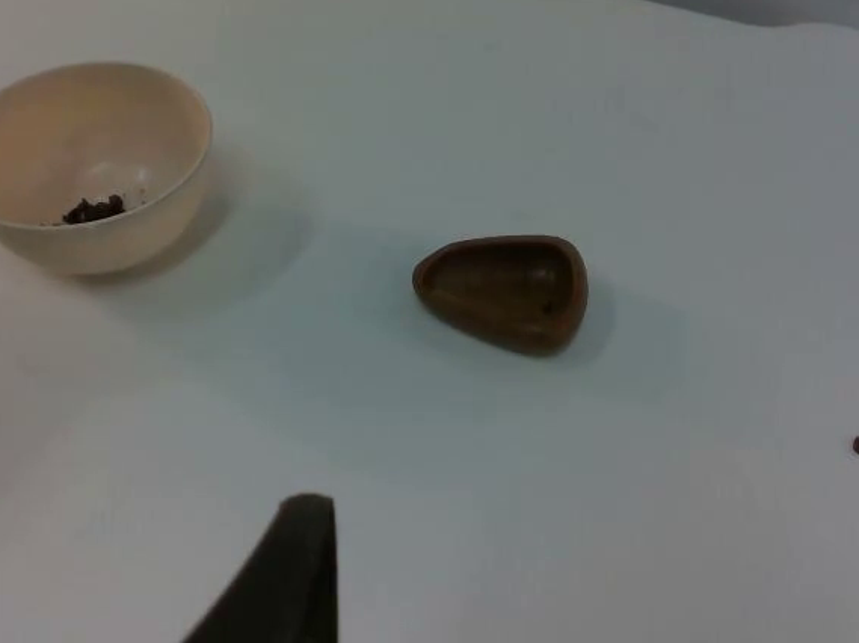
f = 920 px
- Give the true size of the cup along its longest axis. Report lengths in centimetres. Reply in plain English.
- Estimated 9.1 cm.
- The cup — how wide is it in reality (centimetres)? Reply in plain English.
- Something like 6.4 cm.
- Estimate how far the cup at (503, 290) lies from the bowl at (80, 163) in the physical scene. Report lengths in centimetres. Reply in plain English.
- It's about 27.6 cm.
